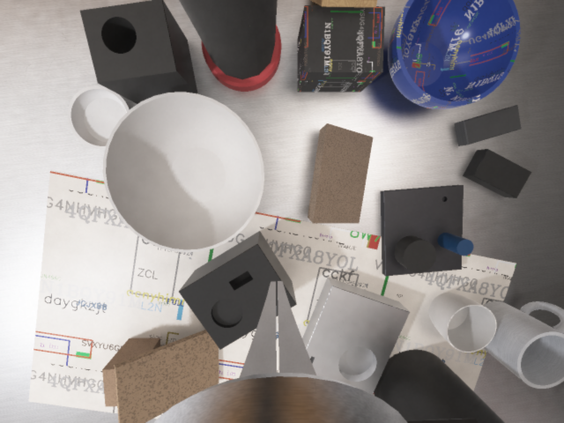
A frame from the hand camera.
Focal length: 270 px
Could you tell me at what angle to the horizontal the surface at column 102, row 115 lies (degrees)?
about 0 degrees
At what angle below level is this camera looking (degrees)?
about 81 degrees
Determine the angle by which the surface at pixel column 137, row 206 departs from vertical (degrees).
about 29 degrees
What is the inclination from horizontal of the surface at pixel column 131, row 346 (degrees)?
about 90 degrees
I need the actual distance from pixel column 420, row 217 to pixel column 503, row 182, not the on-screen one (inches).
about 4 in
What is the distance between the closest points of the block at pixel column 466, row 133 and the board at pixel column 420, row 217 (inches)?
about 2 in
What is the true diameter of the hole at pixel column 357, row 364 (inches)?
about 2 in
